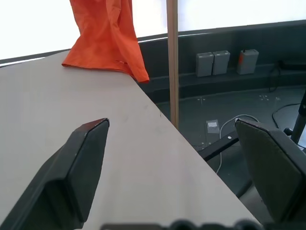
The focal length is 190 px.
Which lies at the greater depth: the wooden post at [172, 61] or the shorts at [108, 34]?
wooden post
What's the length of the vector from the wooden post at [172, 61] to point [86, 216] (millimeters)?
681
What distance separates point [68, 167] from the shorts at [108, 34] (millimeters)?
442
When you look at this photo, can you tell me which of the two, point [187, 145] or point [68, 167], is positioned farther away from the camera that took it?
point [187, 145]
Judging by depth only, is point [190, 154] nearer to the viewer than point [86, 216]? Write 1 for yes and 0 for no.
0
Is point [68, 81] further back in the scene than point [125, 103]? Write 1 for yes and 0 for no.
1
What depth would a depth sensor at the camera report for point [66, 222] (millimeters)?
65
